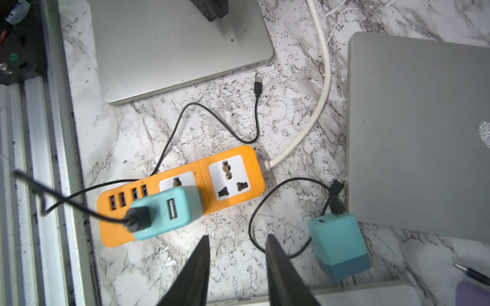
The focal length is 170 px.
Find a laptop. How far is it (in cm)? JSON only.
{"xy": [162, 50], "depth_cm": 21.2}
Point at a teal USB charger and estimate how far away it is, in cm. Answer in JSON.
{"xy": [174, 206], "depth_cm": 11.9}
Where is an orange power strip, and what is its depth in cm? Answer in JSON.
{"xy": [227, 176], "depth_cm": 16.9}
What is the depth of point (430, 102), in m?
0.202
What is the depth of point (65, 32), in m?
0.232
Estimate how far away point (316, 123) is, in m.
0.210
